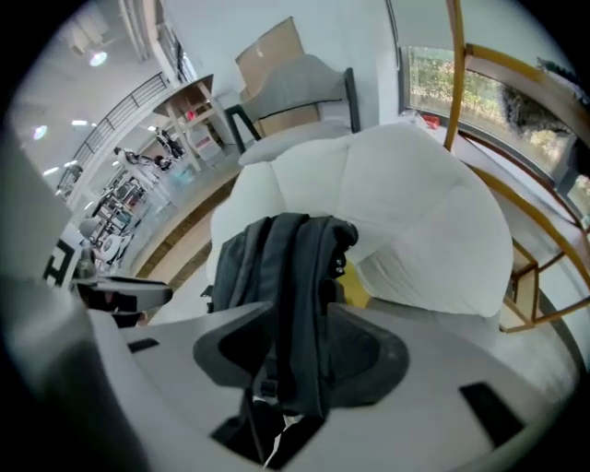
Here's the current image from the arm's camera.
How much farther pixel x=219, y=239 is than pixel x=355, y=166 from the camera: 208mm.
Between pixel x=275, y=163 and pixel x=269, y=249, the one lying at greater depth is pixel x=275, y=163.
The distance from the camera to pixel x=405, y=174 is 229mm.
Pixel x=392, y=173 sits 247mm from the camera.
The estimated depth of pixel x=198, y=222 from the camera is 994mm.
